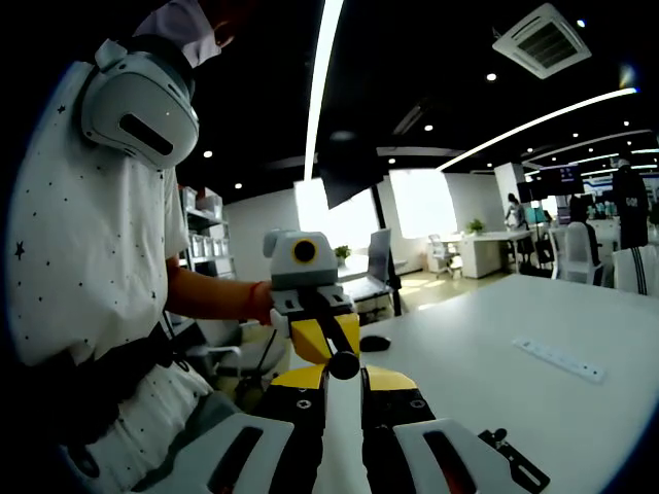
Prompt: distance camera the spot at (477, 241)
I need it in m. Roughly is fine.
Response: It's roughly 3.4 m from the lens.

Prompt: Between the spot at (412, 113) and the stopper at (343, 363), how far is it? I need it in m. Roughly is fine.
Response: Estimated: 3.9 m.

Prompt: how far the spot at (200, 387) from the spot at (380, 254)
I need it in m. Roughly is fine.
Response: Somewhere around 0.9 m.

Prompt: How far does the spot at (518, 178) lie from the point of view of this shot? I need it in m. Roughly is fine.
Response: It's roughly 4.1 m from the lens.

